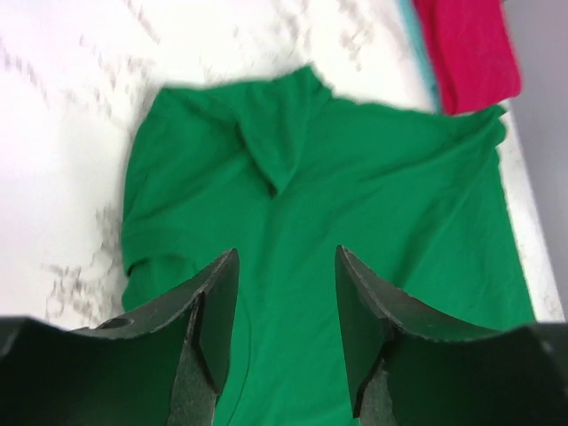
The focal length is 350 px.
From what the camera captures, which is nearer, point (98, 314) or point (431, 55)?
point (98, 314)

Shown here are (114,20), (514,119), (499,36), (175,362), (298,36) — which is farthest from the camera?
(514,119)

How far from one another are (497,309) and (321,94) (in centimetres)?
41.2

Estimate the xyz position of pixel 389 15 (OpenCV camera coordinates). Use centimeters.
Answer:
(13.1, -26.0, 45.1)

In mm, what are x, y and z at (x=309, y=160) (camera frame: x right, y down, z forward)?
(19, -53, 338)

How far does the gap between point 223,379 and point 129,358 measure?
7.4 cm

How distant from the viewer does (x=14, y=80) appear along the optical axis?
0.734 ft

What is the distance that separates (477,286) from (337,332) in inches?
10.42

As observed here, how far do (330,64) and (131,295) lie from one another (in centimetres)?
30.6

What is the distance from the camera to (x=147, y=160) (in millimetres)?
251

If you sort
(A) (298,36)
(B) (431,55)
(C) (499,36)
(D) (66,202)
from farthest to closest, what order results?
(C) (499,36)
(B) (431,55)
(A) (298,36)
(D) (66,202)

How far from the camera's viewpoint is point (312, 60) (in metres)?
0.368

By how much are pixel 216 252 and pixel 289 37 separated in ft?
0.763

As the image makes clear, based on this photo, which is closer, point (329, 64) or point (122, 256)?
point (122, 256)

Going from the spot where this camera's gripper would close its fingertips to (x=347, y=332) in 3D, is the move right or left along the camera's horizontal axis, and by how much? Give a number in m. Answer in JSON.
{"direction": "right", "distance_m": 0.022}

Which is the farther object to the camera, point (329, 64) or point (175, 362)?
point (329, 64)

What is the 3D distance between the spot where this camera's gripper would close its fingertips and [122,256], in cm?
14.1

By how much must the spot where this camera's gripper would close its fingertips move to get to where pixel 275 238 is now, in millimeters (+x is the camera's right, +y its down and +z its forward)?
(-10, 3, 160)

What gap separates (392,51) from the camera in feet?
1.464

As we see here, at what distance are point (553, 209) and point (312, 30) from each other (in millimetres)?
558

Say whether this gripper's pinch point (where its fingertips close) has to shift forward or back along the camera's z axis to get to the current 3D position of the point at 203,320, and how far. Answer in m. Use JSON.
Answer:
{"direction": "back", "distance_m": 0.061}

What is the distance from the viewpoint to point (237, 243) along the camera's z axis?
0.289 meters

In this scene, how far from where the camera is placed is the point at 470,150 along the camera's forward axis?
0.492 meters

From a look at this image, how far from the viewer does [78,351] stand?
0.042 m

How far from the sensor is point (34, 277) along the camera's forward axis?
8.55 inches

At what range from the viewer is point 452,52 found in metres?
0.459

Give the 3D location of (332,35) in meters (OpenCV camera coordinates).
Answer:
(0.049, -0.201, 0.388)
